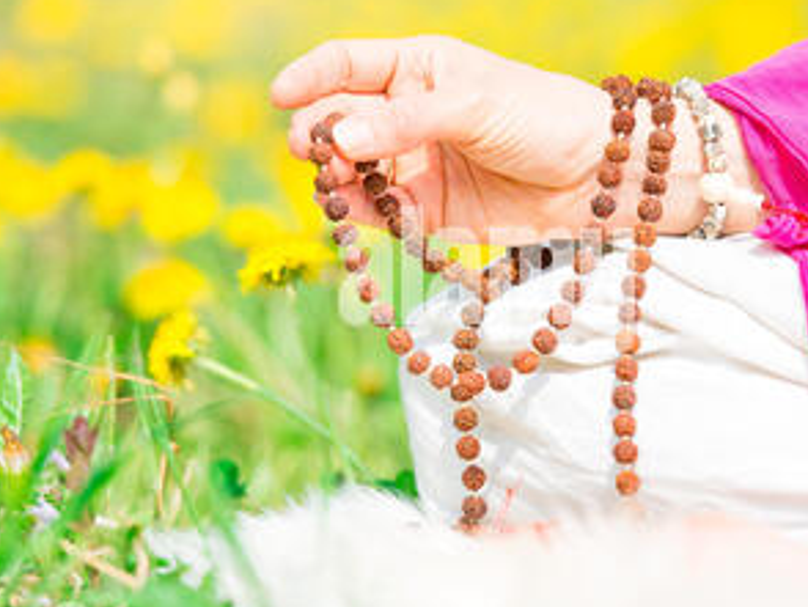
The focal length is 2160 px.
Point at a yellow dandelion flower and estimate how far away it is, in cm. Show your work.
Position in the image: (284, 265)
Edges: (237, 276), (331, 251)
Span in the image = sqrt((331 - 237)^2 + (276 - 251)^2) = 97 px
True span ≈ 3.9 cm
Distance from the camera = focal length * true span / span in the image = 2160 * 3.9 / 97 = 86.8 cm
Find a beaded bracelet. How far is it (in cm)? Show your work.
Position in the image: (713, 160)
Edges: (693, 81), (721, 234)
Span in the image = sqrt((721 - 693)^2 + (234 - 81)^2) = 156 px
True span ≈ 5.8 cm
Distance from the camera = focal length * true span / span in the image = 2160 * 5.8 / 156 = 80.3 cm
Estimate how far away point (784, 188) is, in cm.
80.2
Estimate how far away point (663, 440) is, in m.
0.765
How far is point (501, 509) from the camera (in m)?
0.795
